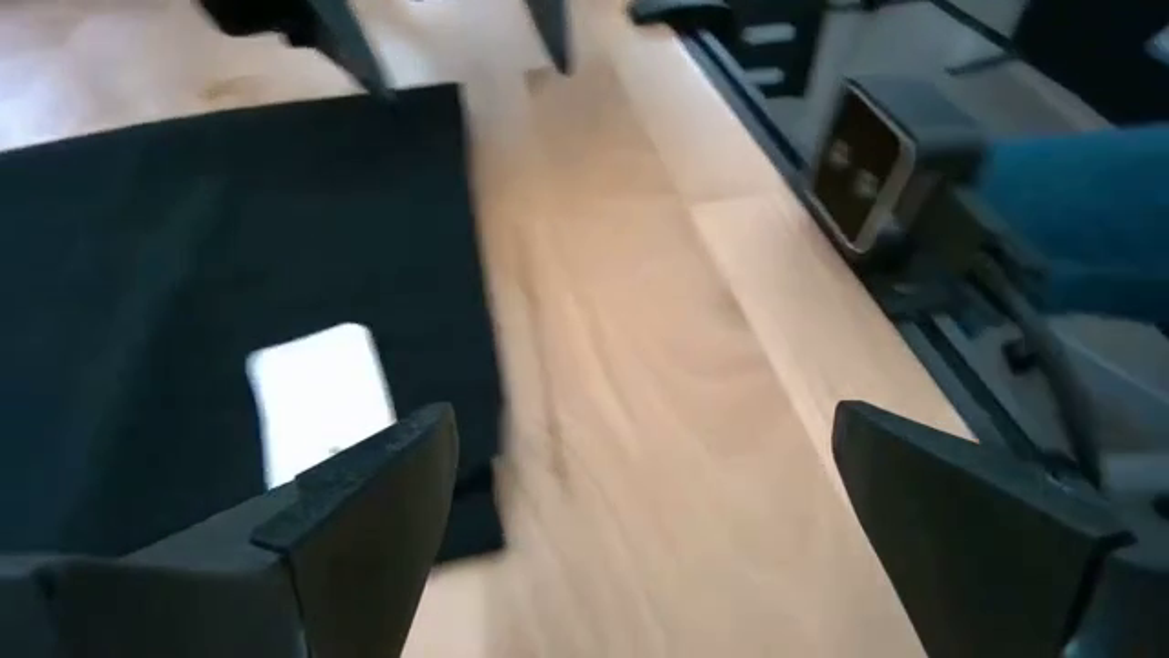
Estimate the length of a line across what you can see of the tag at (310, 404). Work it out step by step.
Physical size ≈ 3.9 cm
Endpoints: (259, 421), (386, 380)
Apparent size = √((386 - 259)² + (421 - 380)²) = 133 px
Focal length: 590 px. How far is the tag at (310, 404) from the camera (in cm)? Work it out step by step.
Depth = focal length · physical size / apparent size = 590 · 3.9 / 133 = 17.3 cm
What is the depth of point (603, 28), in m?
0.384
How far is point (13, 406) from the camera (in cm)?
18.8
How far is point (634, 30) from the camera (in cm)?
38.1
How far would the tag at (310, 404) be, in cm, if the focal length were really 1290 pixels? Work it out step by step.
Depth = focal length · physical size / apparent size = 1290 · 3.9 / 133 = 37.8 cm
